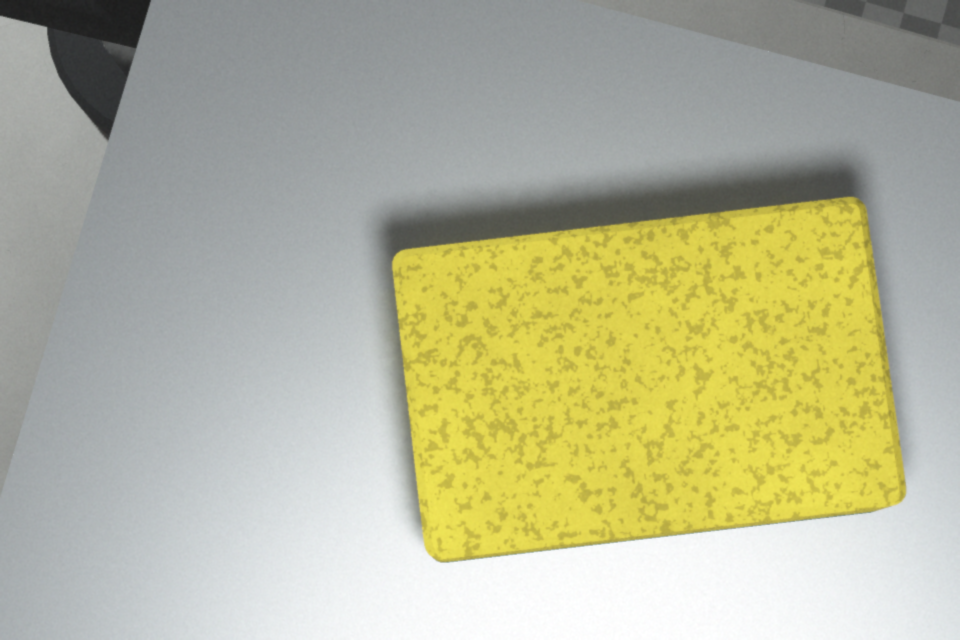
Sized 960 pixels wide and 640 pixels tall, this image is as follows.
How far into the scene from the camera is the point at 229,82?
55.4 centimetres

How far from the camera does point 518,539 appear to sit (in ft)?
1.65

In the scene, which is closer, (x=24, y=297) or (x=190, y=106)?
(x=190, y=106)

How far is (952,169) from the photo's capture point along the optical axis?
0.55 metres

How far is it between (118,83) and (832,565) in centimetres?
58.8

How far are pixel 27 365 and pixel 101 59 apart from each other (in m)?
0.15

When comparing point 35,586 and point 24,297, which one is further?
point 24,297

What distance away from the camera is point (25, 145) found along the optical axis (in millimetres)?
1074

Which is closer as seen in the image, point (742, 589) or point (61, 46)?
point (742, 589)

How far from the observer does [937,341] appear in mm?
544

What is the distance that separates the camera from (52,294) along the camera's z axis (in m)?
1.06

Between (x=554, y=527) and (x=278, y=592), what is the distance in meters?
0.07

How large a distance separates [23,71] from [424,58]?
0.56 metres

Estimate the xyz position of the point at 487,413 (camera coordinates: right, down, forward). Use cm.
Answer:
(0.2, 2.1, 50.8)

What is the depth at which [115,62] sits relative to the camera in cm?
104.3

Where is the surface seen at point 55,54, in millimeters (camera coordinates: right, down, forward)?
(-197, -123, 1045)

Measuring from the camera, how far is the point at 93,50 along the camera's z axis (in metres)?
1.04
